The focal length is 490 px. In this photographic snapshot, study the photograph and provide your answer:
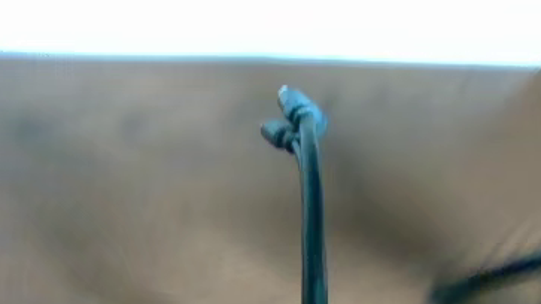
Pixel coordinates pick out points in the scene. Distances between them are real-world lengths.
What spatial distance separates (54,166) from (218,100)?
0.622ft

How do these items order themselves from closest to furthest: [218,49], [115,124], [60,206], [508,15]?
[60,206], [115,124], [218,49], [508,15]

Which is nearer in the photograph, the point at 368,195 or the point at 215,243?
the point at 215,243

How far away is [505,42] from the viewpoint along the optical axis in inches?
31.17

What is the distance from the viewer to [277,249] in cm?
47.8

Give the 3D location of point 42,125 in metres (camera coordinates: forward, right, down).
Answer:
(0.467, -0.208, -0.023)

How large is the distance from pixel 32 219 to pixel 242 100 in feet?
0.846

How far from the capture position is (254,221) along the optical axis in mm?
487

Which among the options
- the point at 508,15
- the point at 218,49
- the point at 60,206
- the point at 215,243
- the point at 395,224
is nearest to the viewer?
the point at 60,206

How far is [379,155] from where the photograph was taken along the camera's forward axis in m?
0.610

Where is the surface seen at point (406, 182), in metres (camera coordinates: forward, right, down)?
(0.598, 0.172, 0.038)

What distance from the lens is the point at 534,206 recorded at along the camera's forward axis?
66.7 cm

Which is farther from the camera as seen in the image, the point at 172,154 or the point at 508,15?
the point at 508,15

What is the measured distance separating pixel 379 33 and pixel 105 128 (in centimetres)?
38.2

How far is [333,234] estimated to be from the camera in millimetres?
512

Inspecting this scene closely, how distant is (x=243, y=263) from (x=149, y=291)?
0.089 meters

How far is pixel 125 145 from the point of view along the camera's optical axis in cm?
48.7

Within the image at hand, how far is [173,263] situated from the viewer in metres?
0.433

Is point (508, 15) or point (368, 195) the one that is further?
point (508, 15)

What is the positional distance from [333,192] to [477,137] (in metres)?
0.303

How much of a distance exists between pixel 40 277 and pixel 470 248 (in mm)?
463

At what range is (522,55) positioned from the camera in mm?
845

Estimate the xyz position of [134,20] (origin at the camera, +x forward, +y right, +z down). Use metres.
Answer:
(0.513, -0.136, -0.133)
